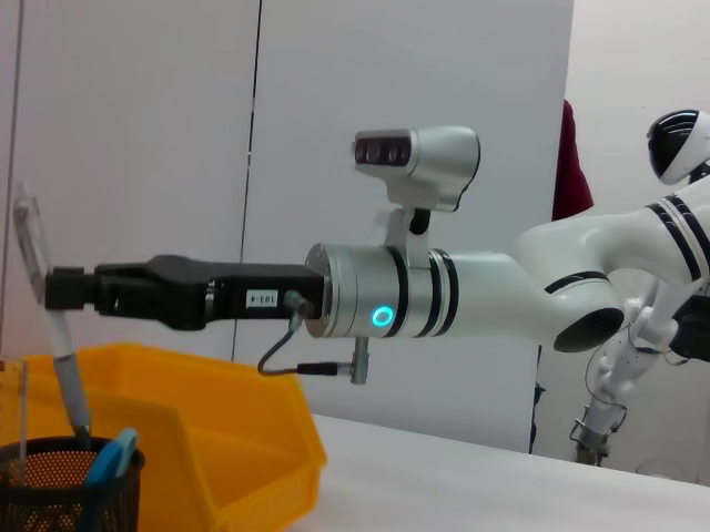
Q: I want to know how far the spot at (87, 473) is from the camera.
A: 7 inches
B: 15 inches
A: B
Q: Distance from camera to the spot at (232, 442) minus distance to the spot at (122, 491): what is it?
A: 8 inches
B: 4 inches
C: 17 inches
D: 2 inches
A: A
Q: Range to the spot at (700, 95)?
A: 47 inches
B: 91 inches
A: B
Q: For this image, determine the depth of the spot at (74, 216).
A: 92 inches
B: 37 inches
C: 24 inches
D: 58 inches
A: C
Q: The spot at (156, 395) — depth?
A: 43 inches
B: 23 inches
A: B
Q: Along the viewing direction, how far away is the spot at (670, 79)?
A: 42 inches
B: 136 inches
C: 62 inches
D: 92 inches
A: D
Q: Please give distance of the spot at (232, 442) from the spot at (670, 79).
A: 404 inches
B: 245 inches
C: 149 inches
D: 90 inches
A: D
